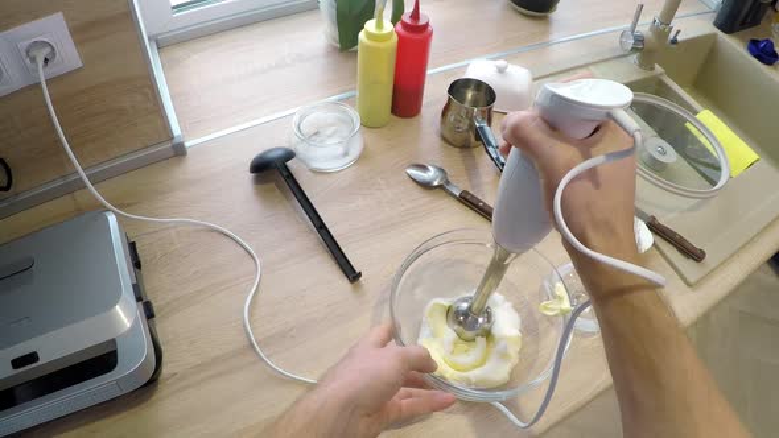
Give me a length estimate for the yellow squeeze bottle at pixel (375, 70). Reply in plain English. Answer: It's 17.2 cm long.
Would you say the yellow squeeze bottle at pixel (375, 70) is wider than 10 cm? Answer yes or no. Answer: no
Set the gripper width for the glass mixing bowl at pixel (461, 279): how wide is it? Reply in plain English. Answer: That'd be about 21.4 cm.
How far is the glass mixing bowl at pixel (461, 279) located from the black ladle at pixel (304, 202)? Reply in plain English. Answer: The distance is about 23.2 cm.
Depth to the glass mixing bowl at pixel (461, 279), please. Reply in plain English. Answer: I'd estimate 85.7 cm.
